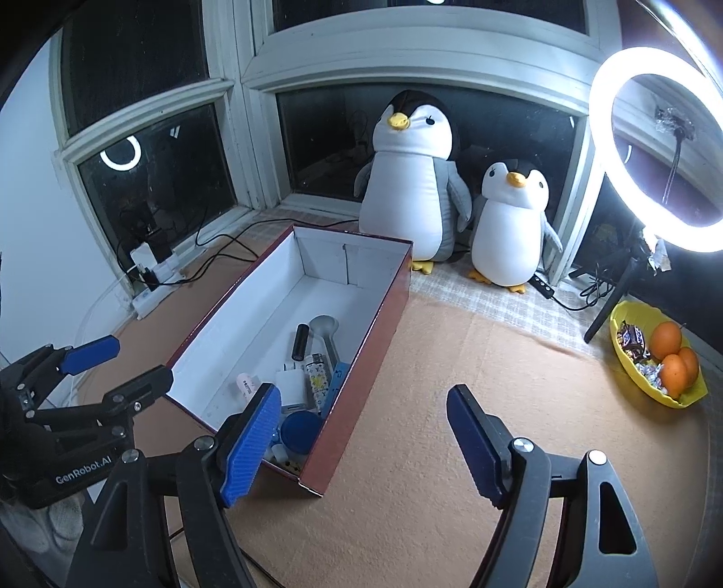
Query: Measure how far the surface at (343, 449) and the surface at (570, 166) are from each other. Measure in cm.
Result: 55.3 centimetres
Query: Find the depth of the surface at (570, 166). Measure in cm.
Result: 32.8 centimetres
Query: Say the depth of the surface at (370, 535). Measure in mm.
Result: 216 millimetres
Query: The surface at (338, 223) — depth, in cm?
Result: 61.6 centimetres
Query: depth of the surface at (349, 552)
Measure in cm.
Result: 20.3 centimetres
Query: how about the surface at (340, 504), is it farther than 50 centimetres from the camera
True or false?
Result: false
